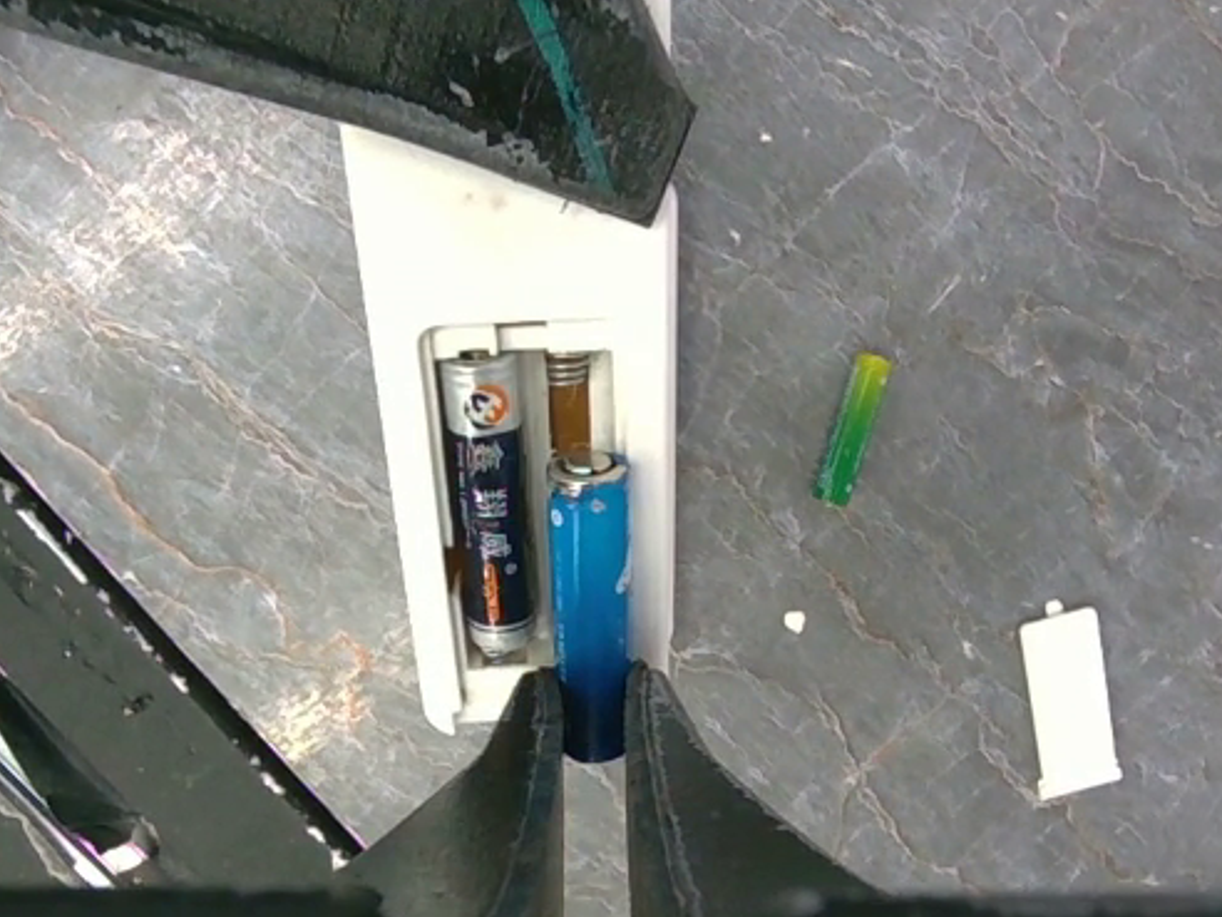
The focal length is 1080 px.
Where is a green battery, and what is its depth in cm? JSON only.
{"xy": [873, 371], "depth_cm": 29.4}
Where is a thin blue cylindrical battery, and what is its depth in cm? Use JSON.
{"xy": [587, 475], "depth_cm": 12.8}
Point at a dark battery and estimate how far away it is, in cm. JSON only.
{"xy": [478, 378], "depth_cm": 12.7}
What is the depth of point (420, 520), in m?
0.14
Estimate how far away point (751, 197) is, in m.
0.29
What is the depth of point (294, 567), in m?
0.31
